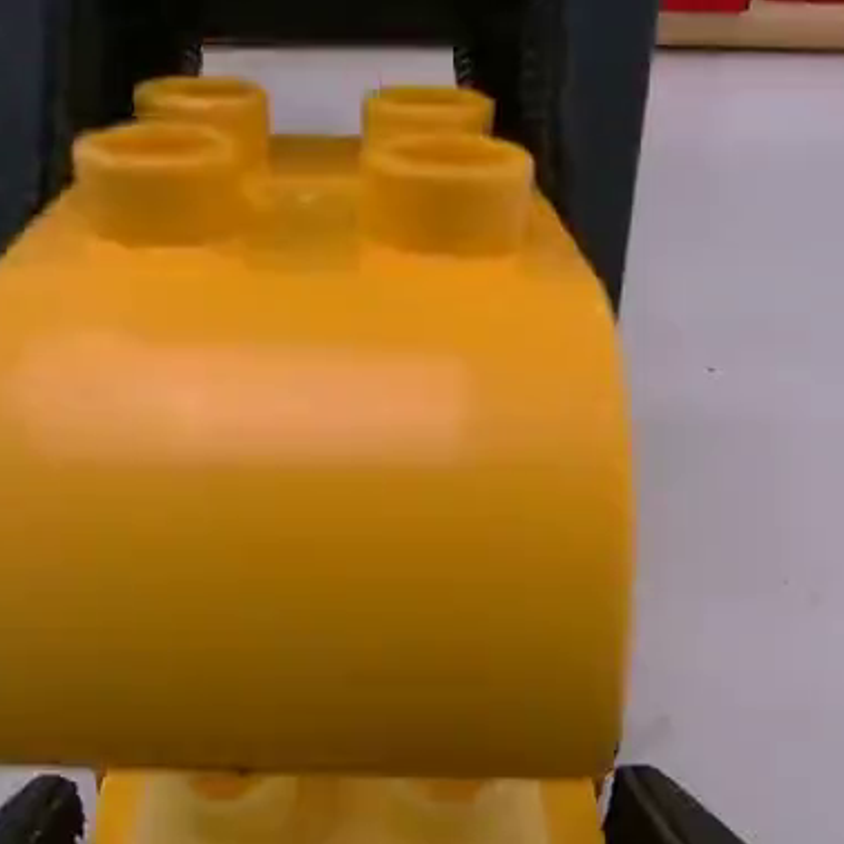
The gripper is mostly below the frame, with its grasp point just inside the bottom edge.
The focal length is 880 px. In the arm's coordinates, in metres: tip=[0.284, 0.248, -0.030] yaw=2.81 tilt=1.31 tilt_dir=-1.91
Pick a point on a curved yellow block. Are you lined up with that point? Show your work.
Curved yellow block: pixel (282, 536)
Where the gripper would land if it went straight down: (355, 822)
Gap right in the image: about -0.004 m
Gap up in the image: about -0.019 m, after correcting for the viewing angle (in raw pixels, the point is above the landing spot)
Image right, in the arm's axes = (cos(yaw), sin(yaw)) = (cos(2.81), sin(2.81)) = (-0.946, 0.326)
Image up, in the arm's axes = (-sin(yaw), cos(yaw)) = (-0.326, -0.946)
Move = gap right * image right + gap up * image up = -0.004 * (-0.946, 0.326) + (-0.019) * (-0.326, -0.946) = (0.010, 0.017) m
Goal = tip + move = (0.284, 0.248) + (0.010, 0.017) = (0.294, 0.265) m
Length of the move = sqrt(0.010^2 + 0.017^2) = 0.01972 m
Lined up (within 0.02 m)? 0.01972 < 0.02, so yes
